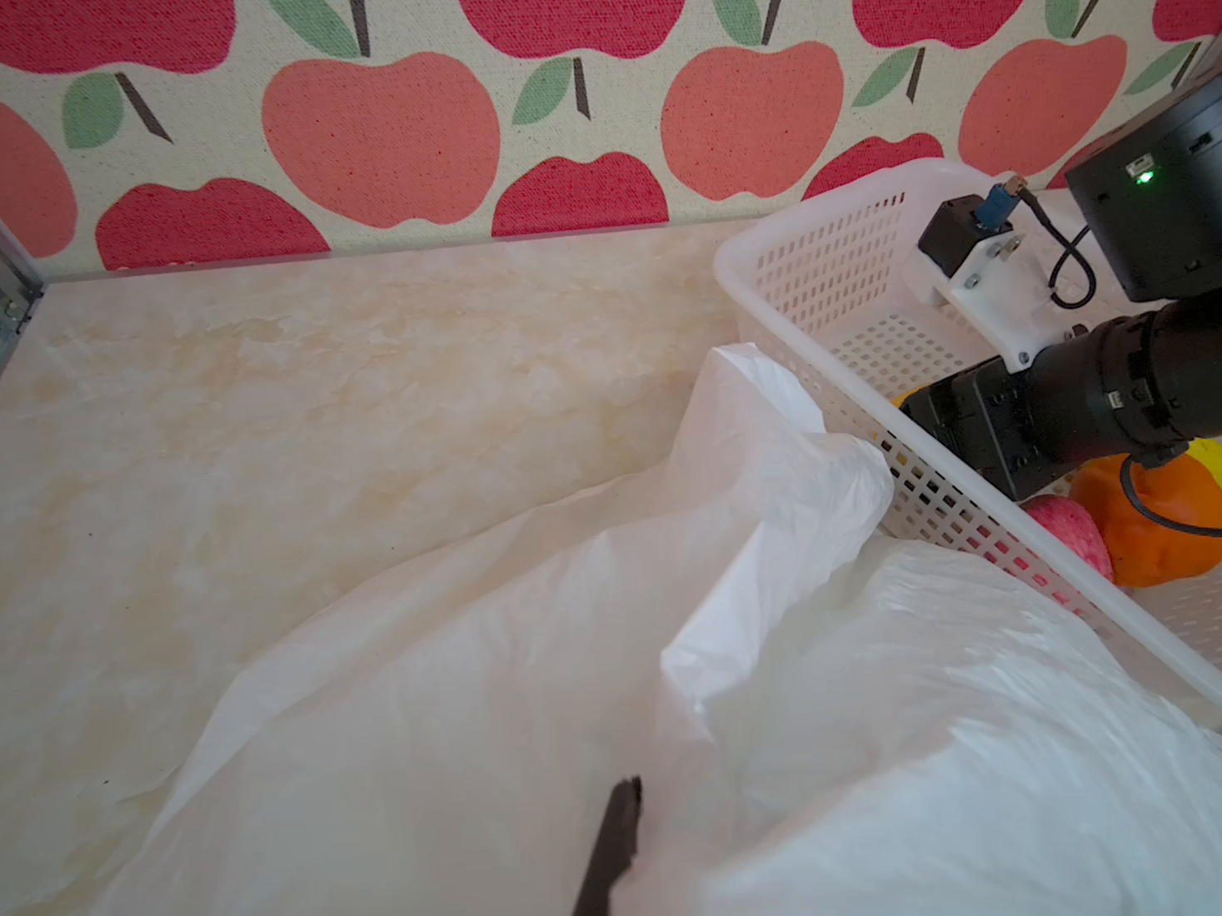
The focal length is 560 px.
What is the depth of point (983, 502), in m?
0.268
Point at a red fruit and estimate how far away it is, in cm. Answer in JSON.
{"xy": [605, 192], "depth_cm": 57.1}
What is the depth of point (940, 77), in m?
0.572
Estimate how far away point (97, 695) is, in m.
0.294
